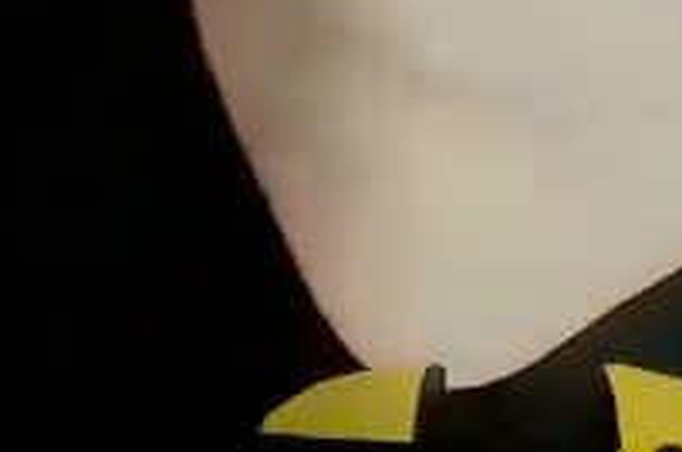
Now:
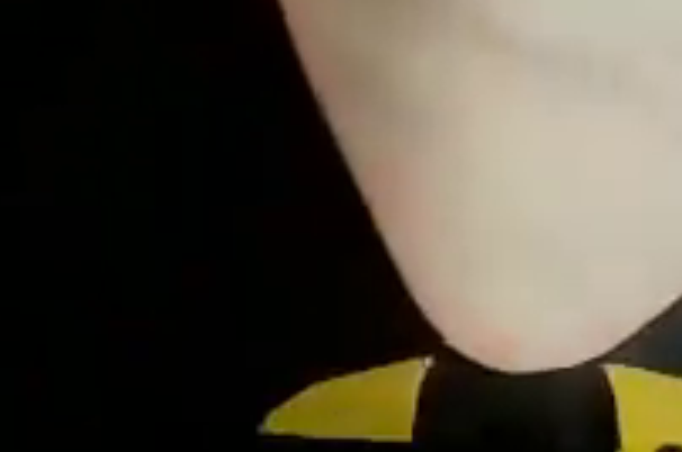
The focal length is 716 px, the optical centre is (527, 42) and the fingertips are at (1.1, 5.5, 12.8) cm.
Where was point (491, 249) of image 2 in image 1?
[411, 279]
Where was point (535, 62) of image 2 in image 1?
[463, 99]
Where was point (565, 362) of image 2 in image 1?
[498, 380]
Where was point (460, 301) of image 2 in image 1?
[384, 336]
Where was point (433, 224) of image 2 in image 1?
[357, 263]
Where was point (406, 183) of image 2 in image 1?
[331, 225]
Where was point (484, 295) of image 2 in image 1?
[408, 328]
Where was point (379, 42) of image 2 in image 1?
[306, 88]
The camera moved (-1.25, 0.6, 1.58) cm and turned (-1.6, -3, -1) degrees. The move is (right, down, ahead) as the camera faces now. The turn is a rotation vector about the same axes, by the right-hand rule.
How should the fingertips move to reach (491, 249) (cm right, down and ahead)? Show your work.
Match in image 1: (411, 279)
Lens distortion: too large to triangulate
Estimated depth ≈ 16.8 cm
Right of the camera ≈ -0.9 cm
Down from the camera ≈ 5.0 cm
Offset = (right, down, depth) − fingertips = (-0.9, 5.0, 16.8) − (1.1, 5.5, 12.8) = (-2.0, -0.5, 4.0) cm
Would the fingertips close on that exact spot? no
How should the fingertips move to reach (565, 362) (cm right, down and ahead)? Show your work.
Match in image 1: (498, 380)
Lens distortion: too large to triangulate
Estimated depth ≈ 16.7 cm
Right of the camera ≈ 1.0 cm
Down from the camera ≈ 8.1 cm
Offset = (right, down, depth) − fingertips = (1.0, 8.1, 16.7) − (1.1, 5.5, 12.8) = (-0.1, 2.6, 3.9) cm
Would the fingertips close on that exact spot? no
